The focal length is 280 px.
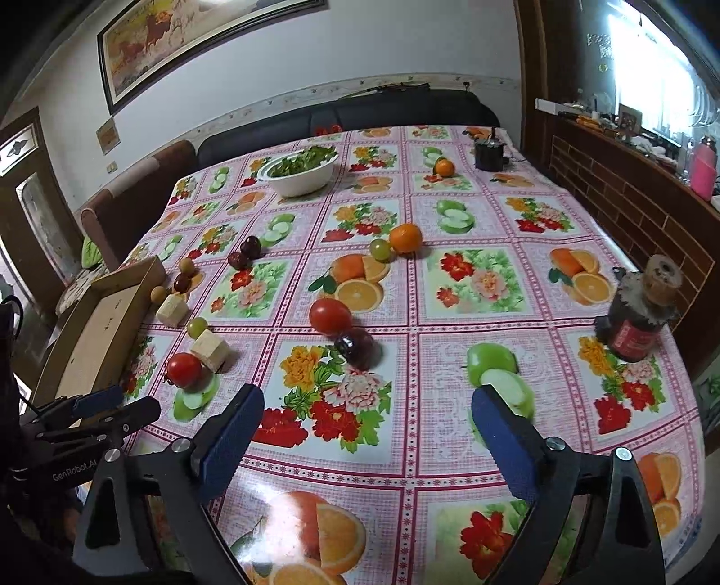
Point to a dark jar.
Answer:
(639, 315)

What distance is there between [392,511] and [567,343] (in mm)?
186

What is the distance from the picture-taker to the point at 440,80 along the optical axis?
1220 millimetres

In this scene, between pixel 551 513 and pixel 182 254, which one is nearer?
pixel 551 513

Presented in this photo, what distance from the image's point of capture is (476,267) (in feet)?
0.87

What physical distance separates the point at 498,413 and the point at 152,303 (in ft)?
1.38

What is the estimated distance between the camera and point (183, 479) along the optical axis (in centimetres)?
5.0

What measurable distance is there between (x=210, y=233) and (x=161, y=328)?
0.713 feet

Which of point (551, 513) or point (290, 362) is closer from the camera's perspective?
point (551, 513)

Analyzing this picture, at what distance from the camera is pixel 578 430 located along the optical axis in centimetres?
13.5

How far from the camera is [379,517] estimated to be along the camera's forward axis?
4.95 inches

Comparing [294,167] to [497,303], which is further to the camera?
[294,167]

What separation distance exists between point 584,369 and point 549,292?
0.290 ft

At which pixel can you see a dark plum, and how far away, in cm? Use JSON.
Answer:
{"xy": [358, 344], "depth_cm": 20.1}

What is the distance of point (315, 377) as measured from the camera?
20.5 centimetres

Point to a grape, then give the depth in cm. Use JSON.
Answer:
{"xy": [379, 249], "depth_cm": 28.6}

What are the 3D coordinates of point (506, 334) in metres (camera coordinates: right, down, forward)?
(0.114, 0.020, 0.206)

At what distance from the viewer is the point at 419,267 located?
279 mm

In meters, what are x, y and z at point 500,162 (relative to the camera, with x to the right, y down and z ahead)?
(0.249, -0.277, 0.425)

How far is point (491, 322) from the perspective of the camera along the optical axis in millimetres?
218
